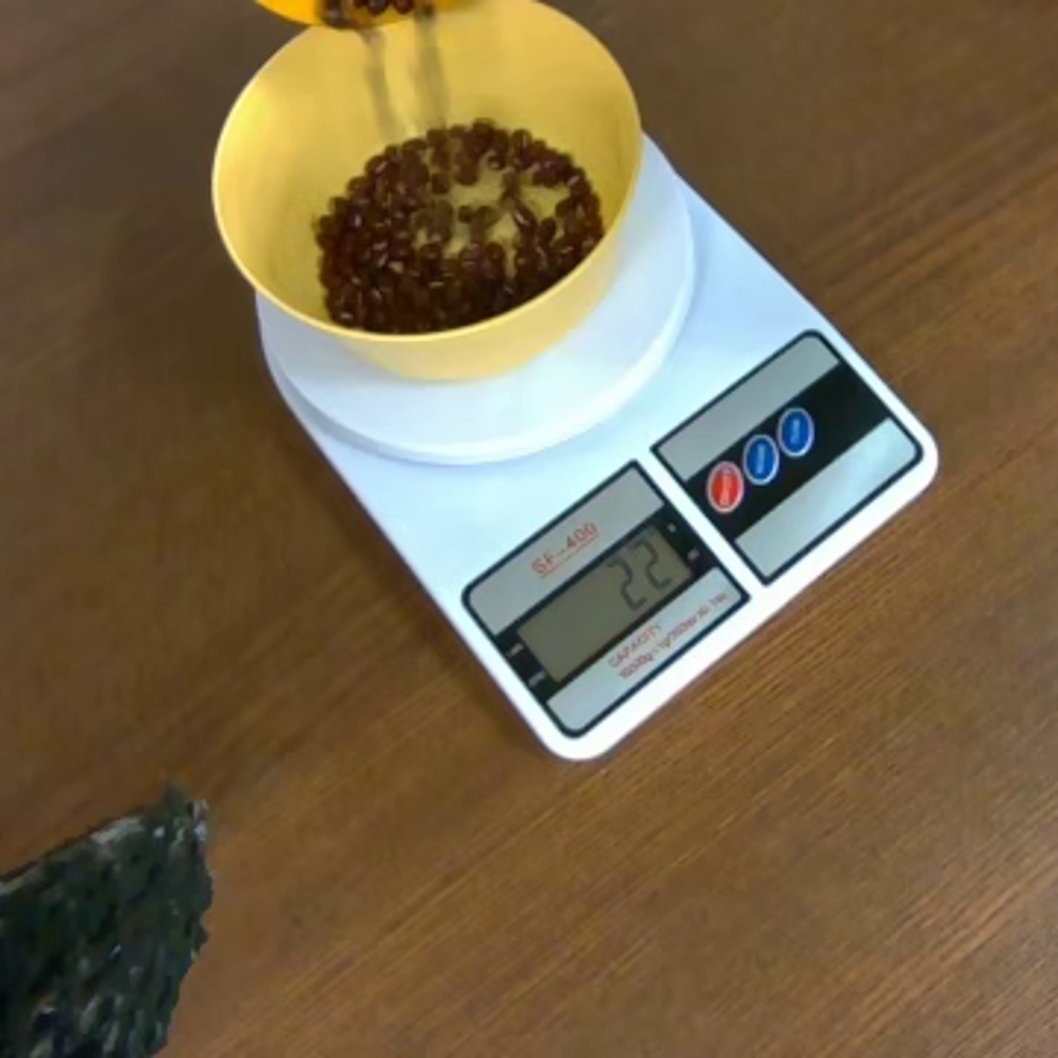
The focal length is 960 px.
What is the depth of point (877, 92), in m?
0.370
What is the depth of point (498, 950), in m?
0.272
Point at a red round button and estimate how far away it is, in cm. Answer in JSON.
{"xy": [724, 483], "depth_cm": 29.6}
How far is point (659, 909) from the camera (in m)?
0.274
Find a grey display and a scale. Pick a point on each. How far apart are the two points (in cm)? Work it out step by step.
Grey display: pixel (618, 592), depth ≈ 28.7 cm
Scale: pixel (618, 495), depth ≈ 29.4 cm
Gap across the image ≈ 2.9 cm
Depth gap = 29.4 - 28.7 = 0.7 cm
Distance = √(gap across the image² + depth gap²) = √(2.9² + 0.7²) = 3.0 cm
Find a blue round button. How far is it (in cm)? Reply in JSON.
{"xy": [794, 424], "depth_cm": 30.2}
